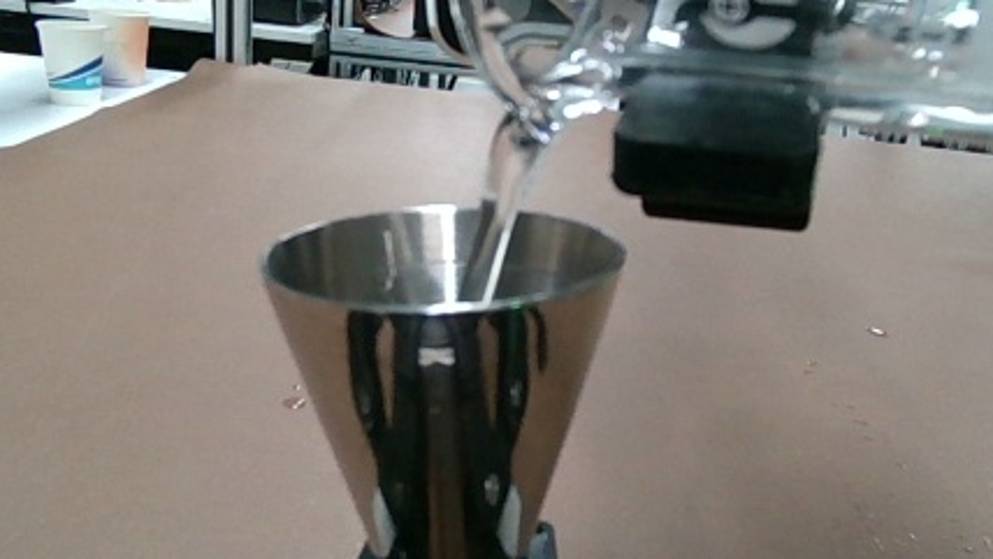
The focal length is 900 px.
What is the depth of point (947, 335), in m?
0.584
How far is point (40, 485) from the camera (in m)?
0.338
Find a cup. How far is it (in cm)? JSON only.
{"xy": [126, 45], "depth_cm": 106.0}
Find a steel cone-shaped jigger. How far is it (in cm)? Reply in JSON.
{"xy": [446, 395], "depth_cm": 11.2}
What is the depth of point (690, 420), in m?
0.442
